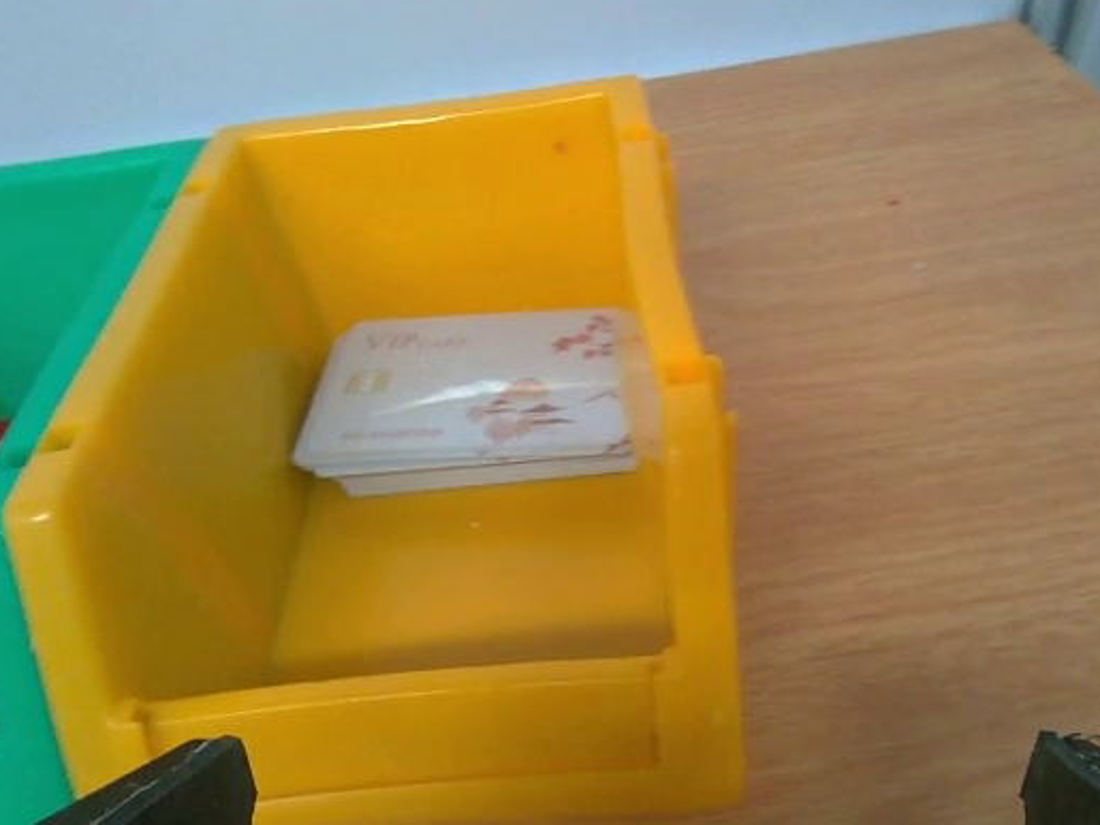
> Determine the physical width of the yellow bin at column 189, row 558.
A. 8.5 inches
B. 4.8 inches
B. 4.8 inches
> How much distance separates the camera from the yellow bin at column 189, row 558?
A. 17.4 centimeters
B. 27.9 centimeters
A. 17.4 centimeters
